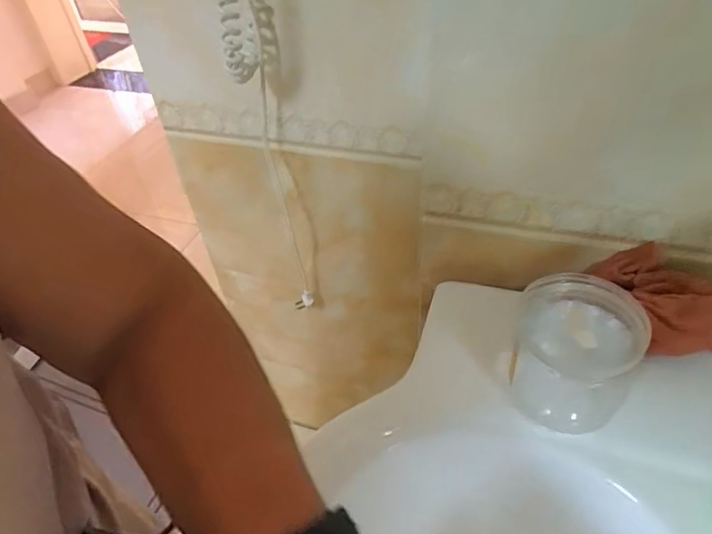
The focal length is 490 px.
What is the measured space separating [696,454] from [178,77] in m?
0.770

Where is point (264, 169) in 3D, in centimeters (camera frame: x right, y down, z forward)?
(-14.6, -15.5, 77.9)

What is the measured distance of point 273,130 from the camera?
71.3 centimetres

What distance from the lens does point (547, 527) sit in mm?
417

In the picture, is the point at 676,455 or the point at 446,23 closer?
the point at 676,455

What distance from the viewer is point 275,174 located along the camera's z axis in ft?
2.550

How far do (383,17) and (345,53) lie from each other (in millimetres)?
103

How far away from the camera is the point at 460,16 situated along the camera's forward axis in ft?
2.076

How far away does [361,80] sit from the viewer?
2.681 ft

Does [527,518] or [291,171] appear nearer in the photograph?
[527,518]

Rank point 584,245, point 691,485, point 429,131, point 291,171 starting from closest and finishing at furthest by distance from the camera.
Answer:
point 691,485, point 584,245, point 429,131, point 291,171

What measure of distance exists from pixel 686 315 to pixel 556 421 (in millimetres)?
167

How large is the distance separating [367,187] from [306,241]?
0.600 feet

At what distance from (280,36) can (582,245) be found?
1.492 feet

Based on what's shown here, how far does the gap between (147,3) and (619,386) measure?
73.4 cm

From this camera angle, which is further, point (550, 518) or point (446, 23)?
point (446, 23)

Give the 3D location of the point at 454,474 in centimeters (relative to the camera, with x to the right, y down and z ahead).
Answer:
(9.0, 19.1, 45.2)

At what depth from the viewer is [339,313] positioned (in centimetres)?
97.9

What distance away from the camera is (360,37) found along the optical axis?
73.3 cm

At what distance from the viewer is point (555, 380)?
0.464 meters

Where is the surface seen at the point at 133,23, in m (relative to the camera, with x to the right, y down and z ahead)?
(-0.320, -0.350, 0.700)

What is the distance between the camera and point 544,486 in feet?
1.406

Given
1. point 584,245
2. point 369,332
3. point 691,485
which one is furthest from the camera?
point 369,332
